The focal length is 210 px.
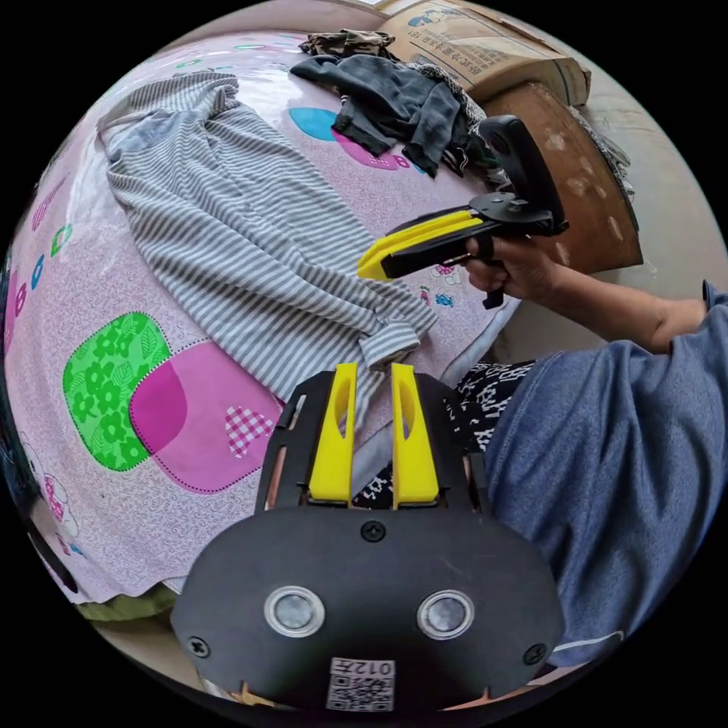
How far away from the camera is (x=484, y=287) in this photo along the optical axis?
17.9 cm

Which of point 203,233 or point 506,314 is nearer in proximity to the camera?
point 203,233

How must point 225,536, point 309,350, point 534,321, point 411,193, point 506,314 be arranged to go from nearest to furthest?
point 225,536 < point 309,350 < point 411,193 < point 506,314 < point 534,321

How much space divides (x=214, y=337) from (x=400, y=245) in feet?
0.59

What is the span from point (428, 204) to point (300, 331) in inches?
15.77

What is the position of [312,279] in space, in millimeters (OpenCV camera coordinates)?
(-59, -100, 221)

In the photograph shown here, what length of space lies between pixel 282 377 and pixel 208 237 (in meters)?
0.17

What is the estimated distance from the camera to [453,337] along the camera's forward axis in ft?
1.16

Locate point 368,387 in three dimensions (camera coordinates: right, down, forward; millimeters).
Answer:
(3, 20, 250)

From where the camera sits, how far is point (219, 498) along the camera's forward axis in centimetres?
16.1

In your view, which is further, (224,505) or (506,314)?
(506,314)

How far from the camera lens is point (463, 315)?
377 millimetres

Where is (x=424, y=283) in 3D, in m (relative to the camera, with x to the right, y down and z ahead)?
(0.096, -0.143, 0.330)

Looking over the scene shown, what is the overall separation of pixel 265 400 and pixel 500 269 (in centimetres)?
25.4

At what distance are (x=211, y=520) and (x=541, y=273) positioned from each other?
401 millimetres

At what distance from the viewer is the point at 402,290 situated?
0.28 metres

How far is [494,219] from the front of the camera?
0.12m

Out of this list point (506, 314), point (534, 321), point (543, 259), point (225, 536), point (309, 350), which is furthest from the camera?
point (534, 321)

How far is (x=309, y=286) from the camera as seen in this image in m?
0.20

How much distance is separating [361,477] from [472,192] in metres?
0.85

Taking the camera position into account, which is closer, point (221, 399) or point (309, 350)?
point (221, 399)

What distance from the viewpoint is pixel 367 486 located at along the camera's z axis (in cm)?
26.3

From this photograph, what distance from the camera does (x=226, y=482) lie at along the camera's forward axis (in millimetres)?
167
